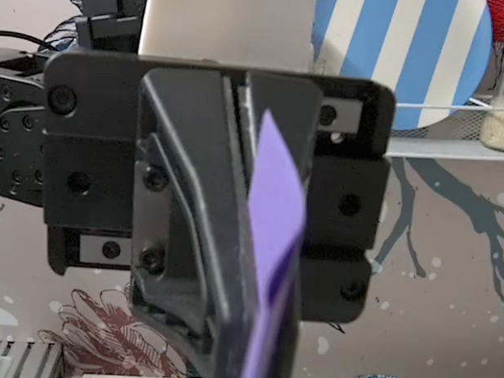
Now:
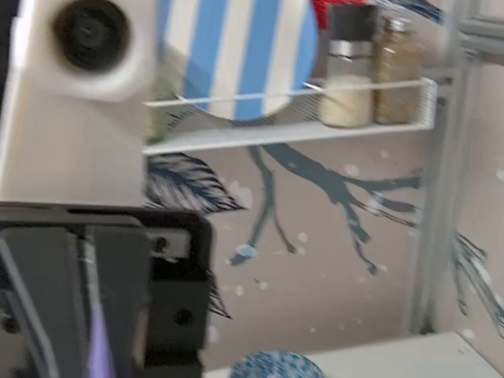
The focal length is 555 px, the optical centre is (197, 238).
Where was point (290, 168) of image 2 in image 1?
[435, 187]
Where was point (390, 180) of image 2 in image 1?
out of view
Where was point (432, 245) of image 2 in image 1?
out of view
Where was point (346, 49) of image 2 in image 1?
out of view
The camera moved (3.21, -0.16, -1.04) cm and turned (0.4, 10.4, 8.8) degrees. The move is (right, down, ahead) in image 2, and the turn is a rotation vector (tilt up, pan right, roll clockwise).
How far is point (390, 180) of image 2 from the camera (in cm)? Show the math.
Match in image 1: out of view, so can't triangulate
Depth by eye ≈ 81.7 cm
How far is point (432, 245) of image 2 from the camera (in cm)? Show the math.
Match in image 1: out of view, so can't triangulate
Depth by eye ≈ 85.0 cm
